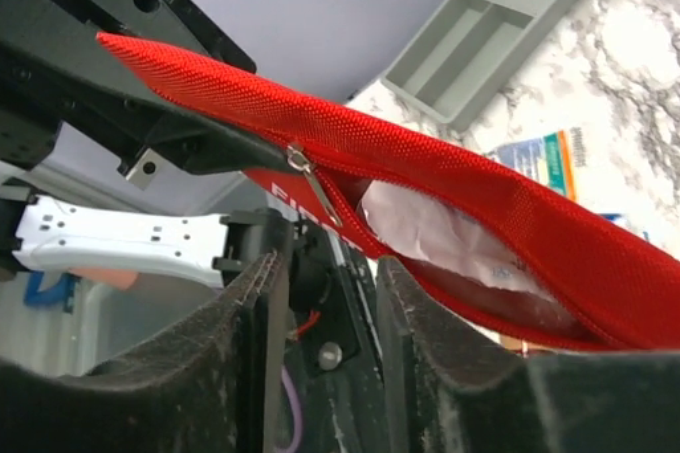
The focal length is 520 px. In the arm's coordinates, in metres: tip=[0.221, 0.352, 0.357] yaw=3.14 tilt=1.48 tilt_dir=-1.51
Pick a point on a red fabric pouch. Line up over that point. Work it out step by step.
Red fabric pouch: pixel (627, 297)
Spot straight below the gripper: (610, 431)
Offset right in the image ≈ 0.069 m
Offset up in the image ≈ -0.014 m, after correcting for the viewing angle (in raw pixels, the point is above the landing spot)
Image right, in the arm's axes = (cos(yaw), sin(yaw)) = (cos(3.14), sin(3.14)) = (-1.000, 0.002)
Image up, in the arm's axes = (-sin(yaw), cos(yaw)) = (-0.002, -1.000)
Move = offset right × image right + offset up × image up = 0.069 × (-1.000, 0.002) + (-0.014) × (-0.002, -1.000) = (-0.069, 0.014) m
Target = tip + move = (0.221, 0.352) + (-0.069, 0.014) = (0.152, 0.366) m
Length of the move = √((-0.069)² + 0.014²) = 0.070 m
Already lined up (within 0.02 m)? 0.070 ≥ 0.02, so no
